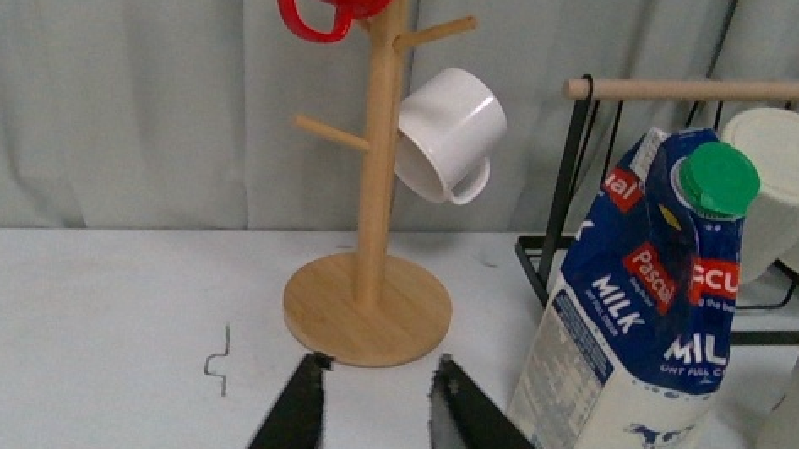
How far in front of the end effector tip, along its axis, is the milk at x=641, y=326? About 17.2cm, forward only.
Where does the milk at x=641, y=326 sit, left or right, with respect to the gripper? Looks like right.
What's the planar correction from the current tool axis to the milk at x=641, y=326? The gripper should go 15.1cm right and 13.4cm down.
